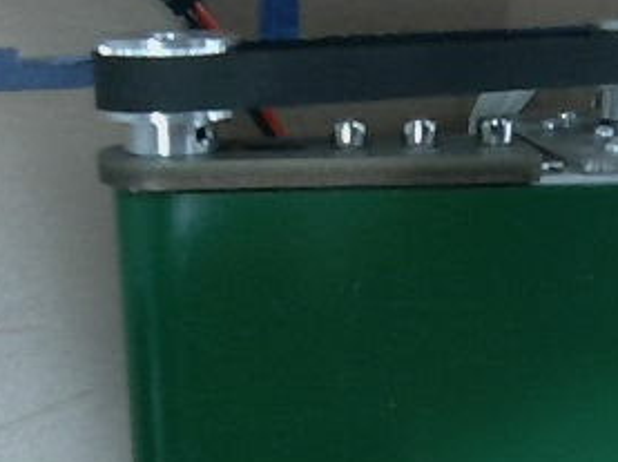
Operator: What distance separates pixel (x=607, y=85) from the camera?
A. 38.6 cm
B. 116.8 cm
C. 67.2 cm
D. 22.2 cm
Robot: D.
Operator: How far are pixel (x=275, y=231) and pixel (x=607, y=85) from each other?
A. 21.6 cm
B. 13.3 cm
C. 8.2 cm
Robot: C.
Operator: Tell me which of pixel (x=342, y=213) and pixel (x=56, y=387) is more distant from the lens.
A. pixel (x=56, y=387)
B. pixel (x=342, y=213)
Robot: A.
Operator: Is pixel (x=275, y=231) less than 30 cm out from the lens?
A. Yes
B. No
Robot: A.
Operator: What's the distance between pixel (x=56, y=387) and pixel (x=279, y=293)?
A. 10.3 cm
B. 5.4 cm
C. 19.8 cm
Robot: A.
Operator: camera to pixel (x=279, y=293) distance pls
A. 11.7 cm
B. 19.6 cm
Robot: B.
Operator: camera to pixel (x=315, y=101) distance pls
A. 19.4 cm
B. 9.6 cm
C. 13.7 cm
Robot: A.
